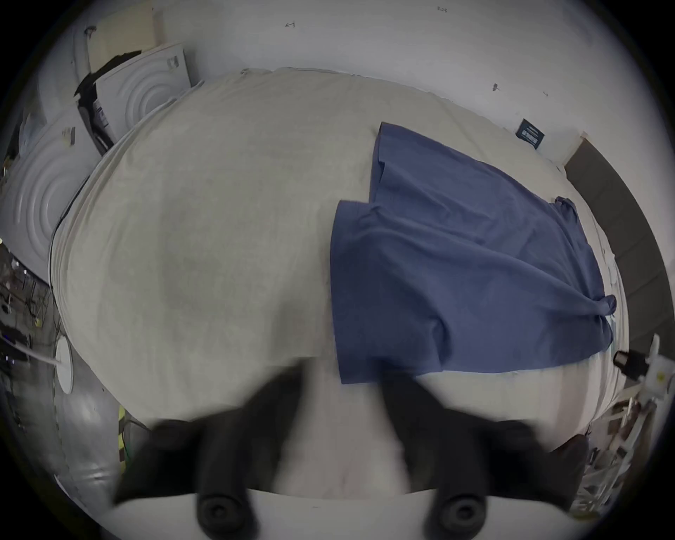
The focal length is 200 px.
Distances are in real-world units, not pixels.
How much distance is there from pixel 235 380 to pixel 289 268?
0.330 feet

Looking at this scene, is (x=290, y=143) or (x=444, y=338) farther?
(x=290, y=143)

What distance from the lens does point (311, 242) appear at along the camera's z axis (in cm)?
17.5

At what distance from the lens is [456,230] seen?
7.53 inches

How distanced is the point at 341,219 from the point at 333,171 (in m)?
0.077

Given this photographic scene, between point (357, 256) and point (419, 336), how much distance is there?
0.084 metres

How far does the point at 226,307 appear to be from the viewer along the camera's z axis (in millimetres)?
145

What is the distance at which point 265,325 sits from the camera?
14.3cm

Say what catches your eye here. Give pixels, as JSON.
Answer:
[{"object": "shirt", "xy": [457, 275]}]

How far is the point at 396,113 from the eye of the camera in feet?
1.076

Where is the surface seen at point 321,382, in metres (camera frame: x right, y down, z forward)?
(-0.011, 0.075, 0.121)

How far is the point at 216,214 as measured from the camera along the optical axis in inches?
7.13

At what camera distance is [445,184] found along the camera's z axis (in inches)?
8.96

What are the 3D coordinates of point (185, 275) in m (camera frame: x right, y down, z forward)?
(-0.141, 0.004, 0.152)

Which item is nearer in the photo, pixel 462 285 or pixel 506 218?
pixel 462 285

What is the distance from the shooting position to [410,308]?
0.115 meters

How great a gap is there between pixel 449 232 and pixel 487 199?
0.408 feet

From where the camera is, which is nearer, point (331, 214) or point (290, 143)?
point (331, 214)
